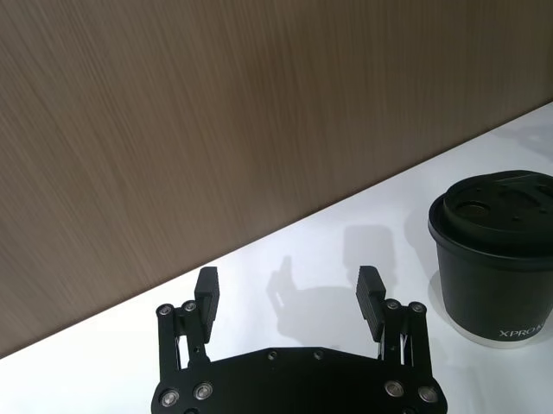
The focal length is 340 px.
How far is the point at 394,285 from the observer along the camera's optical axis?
1.014 ft

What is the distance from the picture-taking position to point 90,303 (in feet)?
1.155

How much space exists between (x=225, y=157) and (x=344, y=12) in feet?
0.666

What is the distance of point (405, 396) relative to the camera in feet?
0.373

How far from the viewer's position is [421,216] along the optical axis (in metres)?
0.390

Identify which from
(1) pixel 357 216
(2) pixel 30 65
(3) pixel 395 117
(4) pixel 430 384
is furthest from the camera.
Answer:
(3) pixel 395 117

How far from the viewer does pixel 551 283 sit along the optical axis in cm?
19.2

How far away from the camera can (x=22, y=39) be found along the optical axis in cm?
25.3

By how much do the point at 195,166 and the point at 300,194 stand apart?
0.456ft

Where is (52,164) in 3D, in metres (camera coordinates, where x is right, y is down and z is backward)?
(-0.193, -0.038, -0.291)

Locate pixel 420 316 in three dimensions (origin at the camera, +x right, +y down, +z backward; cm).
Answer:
(6.3, 4.7, -14.7)

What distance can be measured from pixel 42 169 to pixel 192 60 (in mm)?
162

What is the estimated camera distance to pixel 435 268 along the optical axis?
316 millimetres

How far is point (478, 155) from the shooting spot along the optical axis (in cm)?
48.3

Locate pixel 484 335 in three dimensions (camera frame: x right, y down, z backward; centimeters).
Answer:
(14.3, 8.7, -23.1)

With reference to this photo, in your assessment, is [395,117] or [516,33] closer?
[395,117]

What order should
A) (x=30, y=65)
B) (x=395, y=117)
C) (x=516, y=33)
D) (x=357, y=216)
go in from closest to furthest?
(x=30, y=65) → (x=357, y=216) → (x=395, y=117) → (x=516, y=33)

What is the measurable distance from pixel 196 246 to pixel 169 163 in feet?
0.332

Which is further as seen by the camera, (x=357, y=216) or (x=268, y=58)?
(x=357, y=216)

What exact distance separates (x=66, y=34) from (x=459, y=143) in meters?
0.528

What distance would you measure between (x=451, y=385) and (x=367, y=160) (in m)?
0.297

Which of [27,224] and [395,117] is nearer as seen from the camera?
[27,224]

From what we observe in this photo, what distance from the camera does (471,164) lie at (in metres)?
0.465
